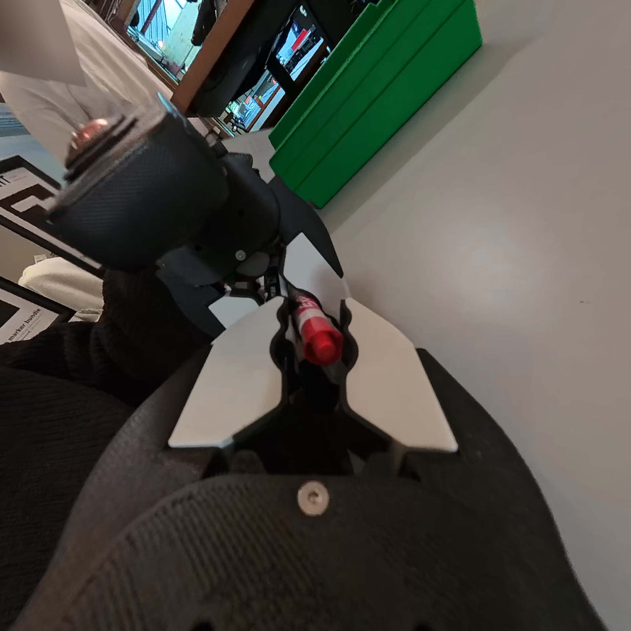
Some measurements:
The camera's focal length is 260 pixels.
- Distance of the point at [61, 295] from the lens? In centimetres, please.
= 91.9
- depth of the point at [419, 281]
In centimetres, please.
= 20.4
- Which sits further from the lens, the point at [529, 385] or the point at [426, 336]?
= point at [426, 336]
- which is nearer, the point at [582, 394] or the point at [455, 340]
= point at [582, 394]
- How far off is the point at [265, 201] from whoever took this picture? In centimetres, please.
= 14.6
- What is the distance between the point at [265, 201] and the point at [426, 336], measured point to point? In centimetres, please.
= 13.2
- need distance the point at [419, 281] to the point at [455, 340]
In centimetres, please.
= 6.0
